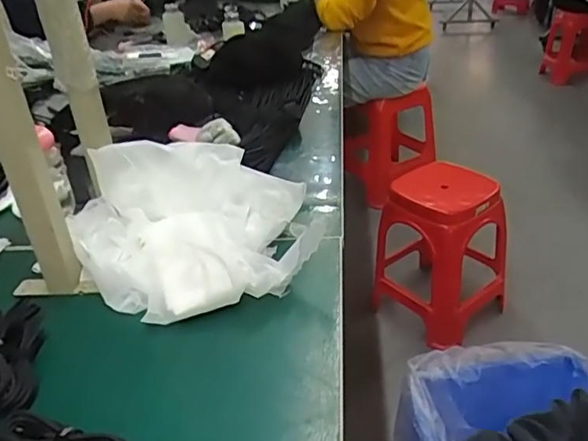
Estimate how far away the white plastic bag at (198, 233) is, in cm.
66.7
